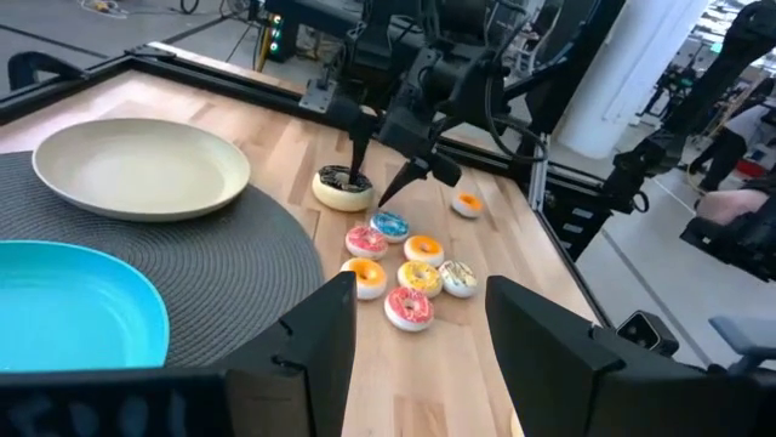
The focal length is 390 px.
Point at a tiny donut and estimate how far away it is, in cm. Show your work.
Location: (408, 304)
Opposite edges: (384, 302), (431, 317)
Apparent span = sqrt((431 - 384)**2 + (317 - 302)**2) = 49 px
True span ~ 4.6 cm
Distance = focal length * true span / apparent span = 390 * 4.6 / 49 = 36.6 cm
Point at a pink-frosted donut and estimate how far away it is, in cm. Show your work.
Location: (365, 240)
Opposite edges: (346, 242), (387, 242)
Apparent span = 387 - 346 = 41 px
True span ~ 4.6 cm
Distance = focal length * true span / apparent span = 390 * 4.6 / 41 = 43.8 cm
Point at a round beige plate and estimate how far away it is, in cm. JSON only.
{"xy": [143, 170], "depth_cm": 42.4}
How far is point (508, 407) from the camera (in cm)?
32.6
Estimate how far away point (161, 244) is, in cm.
35.2
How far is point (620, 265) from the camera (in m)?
2.171
